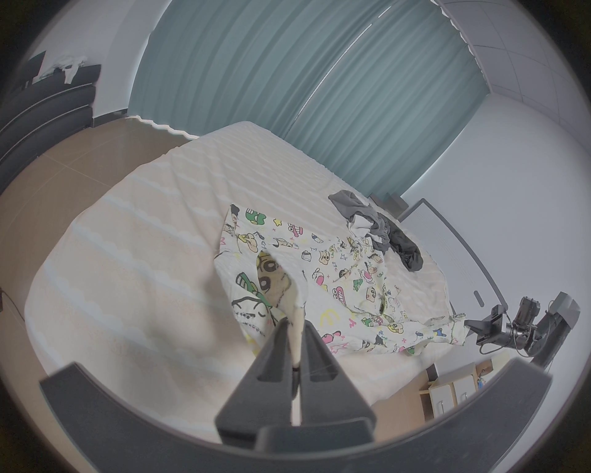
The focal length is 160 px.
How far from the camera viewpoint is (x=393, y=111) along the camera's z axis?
3.738 feet

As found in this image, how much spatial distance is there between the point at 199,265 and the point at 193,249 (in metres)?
0.029

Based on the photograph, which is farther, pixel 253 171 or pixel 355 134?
pixel 355 134

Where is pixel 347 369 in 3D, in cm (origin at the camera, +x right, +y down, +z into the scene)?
(8.6, 21.8, 20.6)

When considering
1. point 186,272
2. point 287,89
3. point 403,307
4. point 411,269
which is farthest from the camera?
point 287,89

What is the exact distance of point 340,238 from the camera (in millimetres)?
516

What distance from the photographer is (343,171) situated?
1609 millimetres

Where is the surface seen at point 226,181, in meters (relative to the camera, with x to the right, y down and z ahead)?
(-0.172, -0.136, 0.367)

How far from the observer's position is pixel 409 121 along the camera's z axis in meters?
1.188

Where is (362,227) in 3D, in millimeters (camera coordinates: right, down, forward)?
(273, -37, 619)

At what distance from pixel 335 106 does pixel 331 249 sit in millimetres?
1414

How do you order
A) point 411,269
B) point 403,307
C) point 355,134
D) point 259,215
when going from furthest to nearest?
point 355,134
point 411,269
point 403,307
point 259,215

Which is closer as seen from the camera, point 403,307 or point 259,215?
point 259,215

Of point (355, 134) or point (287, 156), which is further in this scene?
point (355, 134)

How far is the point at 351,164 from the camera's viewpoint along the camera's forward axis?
1.553 metres

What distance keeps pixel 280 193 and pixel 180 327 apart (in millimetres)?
427

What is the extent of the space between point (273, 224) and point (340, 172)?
152.6cm

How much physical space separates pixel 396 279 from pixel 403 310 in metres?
0.138

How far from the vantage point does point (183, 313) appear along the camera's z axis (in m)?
0.150

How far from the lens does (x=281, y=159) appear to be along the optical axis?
0.752 metres

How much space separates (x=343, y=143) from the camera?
4.567 feet

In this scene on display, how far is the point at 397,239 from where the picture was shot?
791mm

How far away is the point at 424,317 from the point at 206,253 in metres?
0.796
